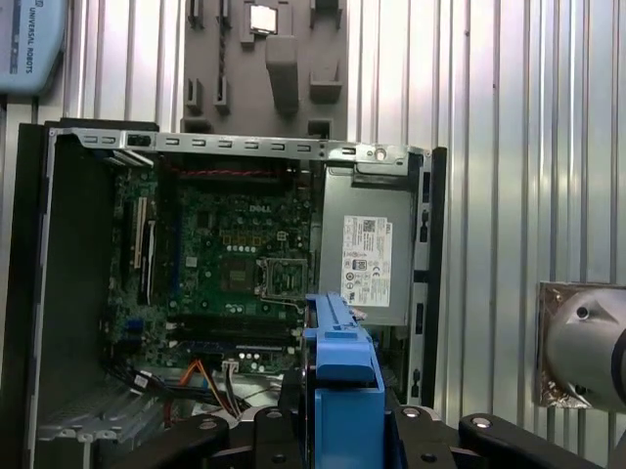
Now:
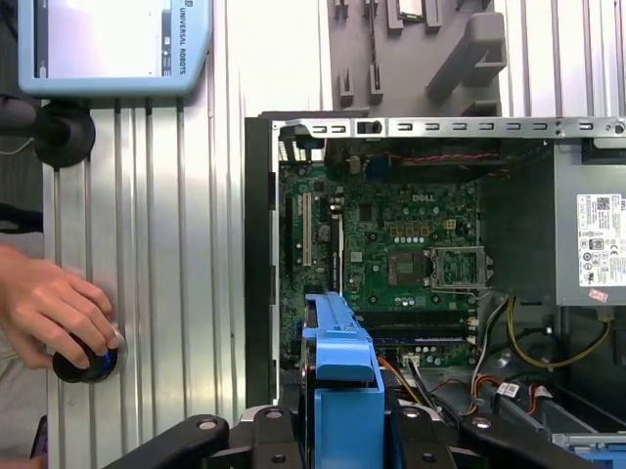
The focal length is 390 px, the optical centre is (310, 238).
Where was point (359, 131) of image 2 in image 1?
[129, 143]
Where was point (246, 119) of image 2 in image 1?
[22, 125]
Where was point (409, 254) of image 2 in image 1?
[241, 262]
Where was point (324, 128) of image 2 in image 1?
[95, 138]
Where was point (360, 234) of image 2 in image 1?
[196, 239]
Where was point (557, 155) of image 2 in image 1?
[328, 177]
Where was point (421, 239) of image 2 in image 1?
[252, 249]
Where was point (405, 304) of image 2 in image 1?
[234, 311]
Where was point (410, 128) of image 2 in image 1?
[177, 143]
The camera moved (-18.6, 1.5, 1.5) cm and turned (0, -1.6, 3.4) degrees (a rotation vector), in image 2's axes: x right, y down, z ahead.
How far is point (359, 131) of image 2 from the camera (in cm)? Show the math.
Match in image 1: (129, 143)
Lens distortion: small
With the camera's turn undone = (129, 143) rotated by (0, 1.6, -3.4) degrees = (137, 155)
Disparity in x = 137 - 359 = -222 px
Pixels from centre = 137 - 310 = -173 px
Depth = (focal length · move right - pixels from centre · move ahead) / disparity = (390 · (-18.6) - (-173) · 1.5) / (-222) = (-7254 - (-259.5)) / (-222) = -6994.5 / (-222) = 31.5 cm
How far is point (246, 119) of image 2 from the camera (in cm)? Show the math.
Match in image 1: (22, 125)
Lens distortion: small
With the camera's turn undone = (22, 125) rotated by (0, 1.6, -3.4) degrees = (32, 144)
Disparity in x = 32 - 246 = -214 px
Pixels from centre = 32 - 310 = -278 px
Depth = (focal length · move right - pixels from centre · move ahead) / disparity = (390 · (-18.6) - (-278) · 1.5) / (-214) = (-7254 - (-417)) / (-214) = -6837 / (-214) = 31.9 cm
